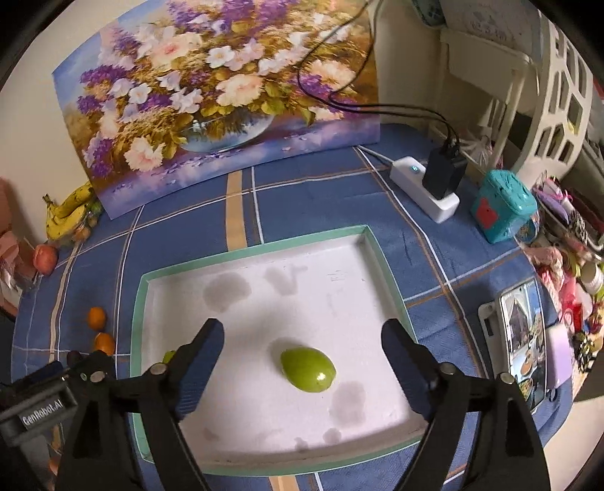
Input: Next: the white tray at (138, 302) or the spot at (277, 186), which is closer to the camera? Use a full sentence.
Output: Depth-wise, of the white tray at (138, 302) and the spot at (277, 186), the nearer is the white tray at (138, 302).
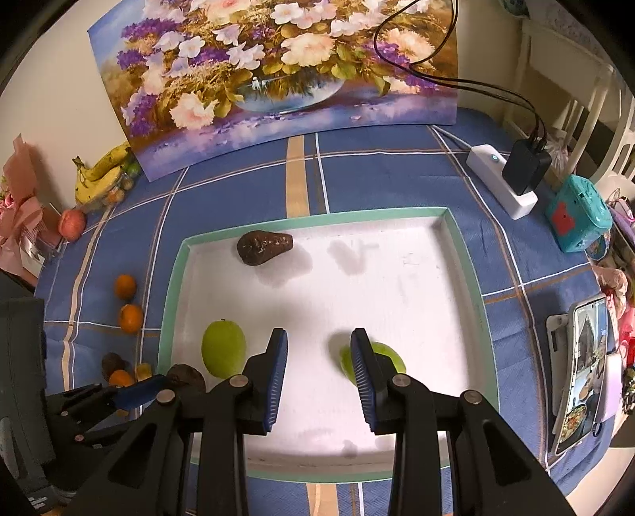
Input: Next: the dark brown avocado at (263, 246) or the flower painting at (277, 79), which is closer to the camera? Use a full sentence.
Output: Depth-wise, of the dark brown avocado at (263, 246) and the flower painting at (277, 79), the nearer is the dark brown avocado.
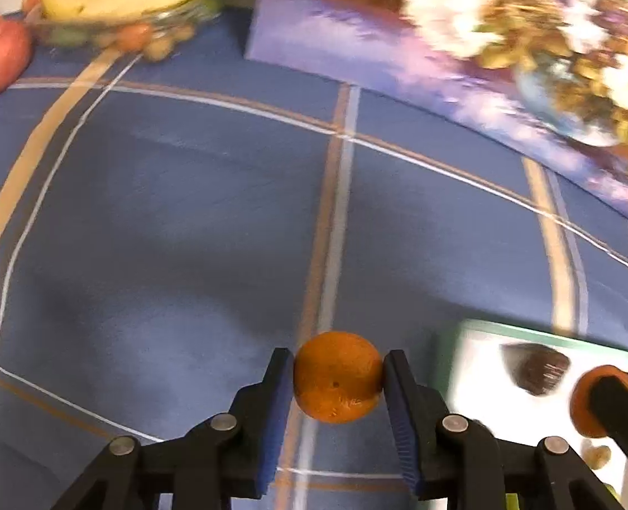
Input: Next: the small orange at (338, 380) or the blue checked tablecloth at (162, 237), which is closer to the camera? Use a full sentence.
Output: Depth-wise, of the small orange at (338, 380) and the blue checked tablecloth at (162, 237), the nearer is the small orange.
